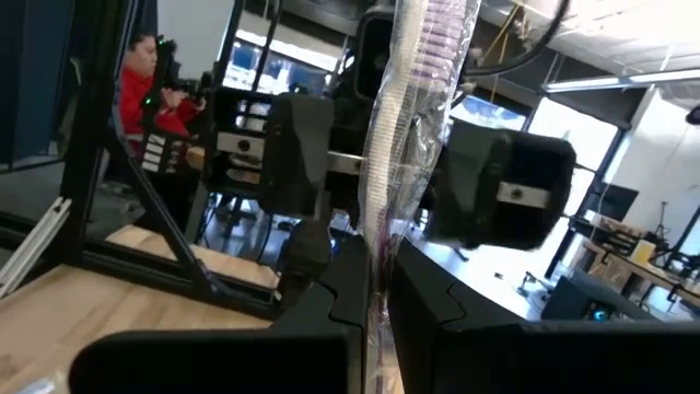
For this image, determine the depth of pixel (619, 227). approximately 342 cm
nearer the camera? the table at (109, 311) or pixel (511, 107) the table at (109, 311)
What's the distance from my viewpoint to pixel (656, 55)? approximately 385 cm
How far apart are the table at (109, 311) and pixel (619, 227) in real space, point to point? approximately 417 cm
How far does pixel (31, 277) sit from pixel (605, 132)? approximately 554 cm
What's the distance from my viewpoint to pixel (26, 19)? approximately 250 cm
Pixel (605, 132): more than 950 cm from the lens or not? Reply YES or NO. NO
